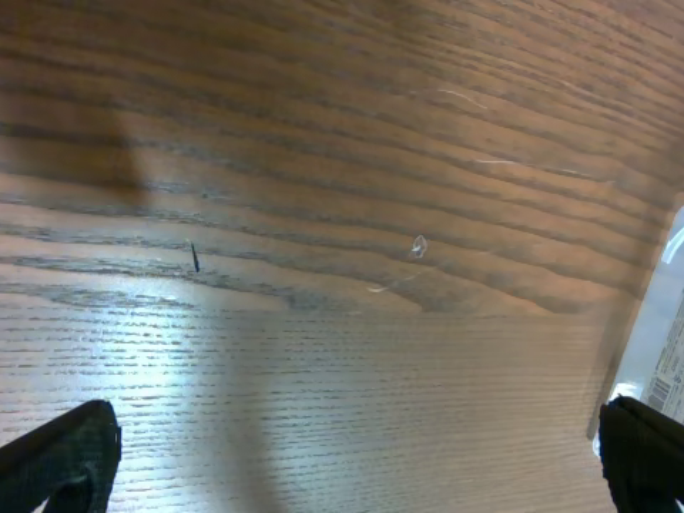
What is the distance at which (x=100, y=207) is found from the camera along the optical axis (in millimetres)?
154

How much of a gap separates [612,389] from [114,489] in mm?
282

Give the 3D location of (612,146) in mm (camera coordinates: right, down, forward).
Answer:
(133, -54, 216)

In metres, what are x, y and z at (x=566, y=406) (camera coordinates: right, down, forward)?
(0.133, 0.089, 0.264)

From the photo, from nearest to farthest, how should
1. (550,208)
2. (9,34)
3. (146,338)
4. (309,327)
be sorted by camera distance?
(9,34) → (146,338) → (309,327) → (550,208)

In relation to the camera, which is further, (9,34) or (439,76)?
(439,76)

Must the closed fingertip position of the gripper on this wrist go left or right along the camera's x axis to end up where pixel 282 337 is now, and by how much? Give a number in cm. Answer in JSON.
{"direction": "left", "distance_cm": 3.0}

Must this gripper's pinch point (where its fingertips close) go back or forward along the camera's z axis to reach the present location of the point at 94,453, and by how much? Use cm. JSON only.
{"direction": "back", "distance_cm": 1.7}

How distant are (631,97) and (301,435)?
0.222m

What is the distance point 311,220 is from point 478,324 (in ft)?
0.330

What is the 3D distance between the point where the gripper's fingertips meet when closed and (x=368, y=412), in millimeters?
126

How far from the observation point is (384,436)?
0.223 metres

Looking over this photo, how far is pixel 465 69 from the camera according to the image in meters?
0.180

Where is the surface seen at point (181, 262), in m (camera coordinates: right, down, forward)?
(-0.056, 0.002, 0.167)

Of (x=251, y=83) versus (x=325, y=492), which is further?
(x=325, y=492)

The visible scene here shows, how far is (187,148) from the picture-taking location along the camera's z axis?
0.157m

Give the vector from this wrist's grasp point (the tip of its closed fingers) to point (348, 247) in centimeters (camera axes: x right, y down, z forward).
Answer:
(-0.4, -3.8, 9.1)

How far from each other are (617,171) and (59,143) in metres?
0.237

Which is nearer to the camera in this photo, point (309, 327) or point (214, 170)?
point (214, 170)

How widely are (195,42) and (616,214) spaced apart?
0.211 m

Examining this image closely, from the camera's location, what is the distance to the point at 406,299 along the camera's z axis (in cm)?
20.3

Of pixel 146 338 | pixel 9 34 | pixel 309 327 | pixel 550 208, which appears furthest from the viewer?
pixel 550 208

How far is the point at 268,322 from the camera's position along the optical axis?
18.5 centimetres

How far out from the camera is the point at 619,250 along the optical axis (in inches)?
9.43

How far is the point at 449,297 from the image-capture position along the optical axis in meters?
0.210

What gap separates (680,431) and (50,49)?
17.6cm

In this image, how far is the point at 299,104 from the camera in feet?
0.538
